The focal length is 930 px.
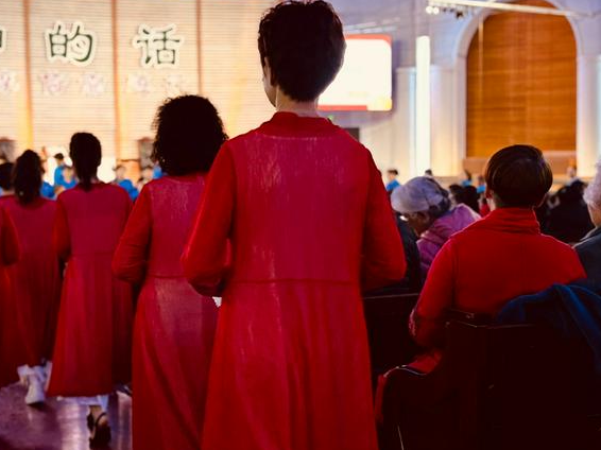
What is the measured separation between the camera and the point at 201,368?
10.7 ft

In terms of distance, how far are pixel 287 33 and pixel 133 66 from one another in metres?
15.4

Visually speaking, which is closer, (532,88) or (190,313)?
(190,313)

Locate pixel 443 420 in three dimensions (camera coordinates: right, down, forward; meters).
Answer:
(0.42, 0.58, 2.80)

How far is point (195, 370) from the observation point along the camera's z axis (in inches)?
128

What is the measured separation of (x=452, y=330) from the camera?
105 inches

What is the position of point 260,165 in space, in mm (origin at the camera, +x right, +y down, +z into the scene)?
(-88, -132, 2038)

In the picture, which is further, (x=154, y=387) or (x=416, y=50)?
(x=416, y=50)

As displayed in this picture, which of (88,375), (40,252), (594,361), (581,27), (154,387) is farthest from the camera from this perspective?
(581,27)

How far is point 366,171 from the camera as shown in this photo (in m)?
2.13

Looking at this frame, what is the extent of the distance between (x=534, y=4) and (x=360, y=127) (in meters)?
3.92

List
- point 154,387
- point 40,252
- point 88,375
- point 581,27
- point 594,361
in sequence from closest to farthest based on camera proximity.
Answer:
point 594,361 < point 154,387 < point 88,375 < point 40,252 < point 581,27

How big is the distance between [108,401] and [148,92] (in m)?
12.5

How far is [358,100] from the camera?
17.2 m

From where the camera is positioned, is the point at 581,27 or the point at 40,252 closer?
the point at 40,252

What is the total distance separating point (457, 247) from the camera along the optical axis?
9.24ft

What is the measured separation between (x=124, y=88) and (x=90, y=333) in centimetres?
1307

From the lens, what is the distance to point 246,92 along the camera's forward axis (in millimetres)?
17555

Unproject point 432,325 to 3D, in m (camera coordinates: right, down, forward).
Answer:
(0.40, 0.30, 2.84)

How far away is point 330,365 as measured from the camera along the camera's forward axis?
208cm

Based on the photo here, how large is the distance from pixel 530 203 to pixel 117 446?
245 centimetres

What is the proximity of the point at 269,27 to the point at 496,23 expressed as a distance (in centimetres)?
1613

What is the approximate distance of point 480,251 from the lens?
2808 millimetres
